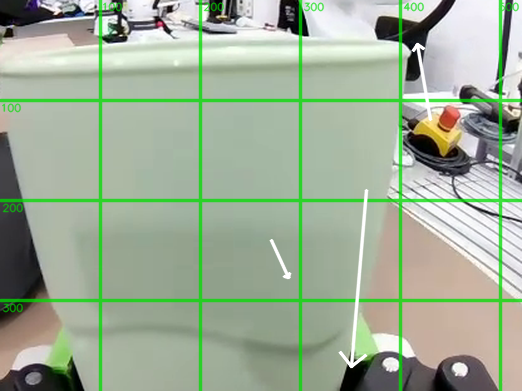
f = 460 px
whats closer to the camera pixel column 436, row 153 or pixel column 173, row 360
pixel column 173, row 360

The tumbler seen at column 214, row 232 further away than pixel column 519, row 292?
Nope.

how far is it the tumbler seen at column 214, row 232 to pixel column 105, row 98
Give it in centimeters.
2.5

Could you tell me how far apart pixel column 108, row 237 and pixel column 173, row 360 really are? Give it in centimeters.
2.7

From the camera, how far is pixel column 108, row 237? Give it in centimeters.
6.7

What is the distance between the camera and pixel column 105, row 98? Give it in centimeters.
5.7

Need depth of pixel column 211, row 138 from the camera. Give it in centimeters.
6.0

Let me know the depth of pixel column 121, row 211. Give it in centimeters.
6.4

